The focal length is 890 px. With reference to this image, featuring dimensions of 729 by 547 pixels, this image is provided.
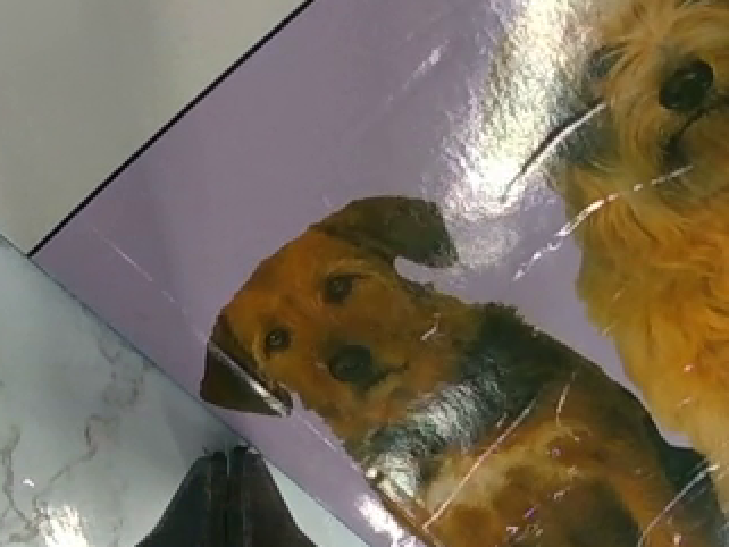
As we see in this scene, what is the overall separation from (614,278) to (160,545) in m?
0.08

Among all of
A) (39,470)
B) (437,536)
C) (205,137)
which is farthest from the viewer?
(437,536)

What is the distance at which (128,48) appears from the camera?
10.8 cm

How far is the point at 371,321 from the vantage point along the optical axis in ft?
0.44

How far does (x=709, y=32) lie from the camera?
121mm

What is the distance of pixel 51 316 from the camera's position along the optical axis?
125mm

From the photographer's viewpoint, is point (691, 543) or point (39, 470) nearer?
point (39, 470)

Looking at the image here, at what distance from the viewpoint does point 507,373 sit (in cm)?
14.4

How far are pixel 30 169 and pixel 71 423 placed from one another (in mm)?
43

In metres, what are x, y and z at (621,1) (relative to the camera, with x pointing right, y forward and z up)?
(0.031, 0.117, 0.033)

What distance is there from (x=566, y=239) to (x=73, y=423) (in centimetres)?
7.9

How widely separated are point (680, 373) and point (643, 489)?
26 millimetres

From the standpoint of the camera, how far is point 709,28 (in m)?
0.12

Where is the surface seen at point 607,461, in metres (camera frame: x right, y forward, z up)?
(0.041, 0.158, -0.033)

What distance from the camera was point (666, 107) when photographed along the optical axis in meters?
0.13

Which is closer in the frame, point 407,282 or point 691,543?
point 407,282

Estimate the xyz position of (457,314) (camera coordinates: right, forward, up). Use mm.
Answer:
(13, 136, -6)

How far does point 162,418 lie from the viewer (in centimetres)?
13.8

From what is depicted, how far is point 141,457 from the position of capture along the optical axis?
14.1 centimetres

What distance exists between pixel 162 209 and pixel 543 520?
0.298 ft

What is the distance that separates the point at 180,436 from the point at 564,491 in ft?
0.22

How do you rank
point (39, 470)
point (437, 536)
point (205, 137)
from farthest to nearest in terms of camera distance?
1. point (437, 536)
2. point (39, 470)
3. point (205, 137)
